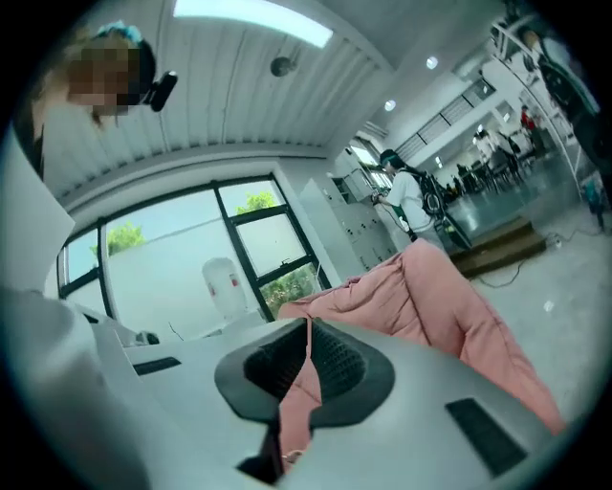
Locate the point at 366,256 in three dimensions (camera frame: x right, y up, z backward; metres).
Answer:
(0.639, -0.104, -1.570)

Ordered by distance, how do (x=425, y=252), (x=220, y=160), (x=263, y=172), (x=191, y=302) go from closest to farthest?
(x=425, y=252) → (x=191, y=302) → (x=220, y=160) → (x=263, y=172)

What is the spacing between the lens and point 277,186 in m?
2.208

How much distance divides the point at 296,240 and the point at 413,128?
528.2 cm

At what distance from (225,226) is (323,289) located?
62.89 inches

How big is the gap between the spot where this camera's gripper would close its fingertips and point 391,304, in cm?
43.4

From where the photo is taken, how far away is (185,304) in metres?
1.200

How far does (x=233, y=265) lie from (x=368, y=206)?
185.8cm

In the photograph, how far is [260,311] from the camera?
5.010ft

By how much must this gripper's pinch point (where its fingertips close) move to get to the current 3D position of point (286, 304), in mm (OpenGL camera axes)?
(-95, -195, -496)

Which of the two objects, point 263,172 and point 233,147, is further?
point 263,172

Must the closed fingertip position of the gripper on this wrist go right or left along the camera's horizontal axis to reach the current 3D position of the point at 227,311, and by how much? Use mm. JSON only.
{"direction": "left", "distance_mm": 628}

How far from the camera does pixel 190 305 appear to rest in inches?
48.18

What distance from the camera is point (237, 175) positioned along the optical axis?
1.921 metres

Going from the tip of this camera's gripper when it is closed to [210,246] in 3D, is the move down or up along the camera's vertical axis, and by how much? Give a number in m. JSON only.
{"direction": "up", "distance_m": 0.068}

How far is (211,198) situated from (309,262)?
164.0 centimetres

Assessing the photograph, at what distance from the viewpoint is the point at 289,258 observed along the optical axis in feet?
6.424

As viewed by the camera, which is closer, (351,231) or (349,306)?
(349,306)

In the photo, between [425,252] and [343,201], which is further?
[343,201]

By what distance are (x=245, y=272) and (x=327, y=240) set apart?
3.470 feet

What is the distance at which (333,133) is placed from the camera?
2.315 meters

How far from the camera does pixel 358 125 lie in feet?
6.468

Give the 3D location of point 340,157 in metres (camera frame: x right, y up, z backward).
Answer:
(0.720, 2.101, -3.021)

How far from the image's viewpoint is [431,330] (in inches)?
12.18

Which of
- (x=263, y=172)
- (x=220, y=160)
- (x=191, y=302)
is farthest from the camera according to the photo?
(x=263, y=172)

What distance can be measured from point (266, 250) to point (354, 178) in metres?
1.537

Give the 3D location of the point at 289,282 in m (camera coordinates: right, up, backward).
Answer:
(-0.275, -0.468, -1.890)
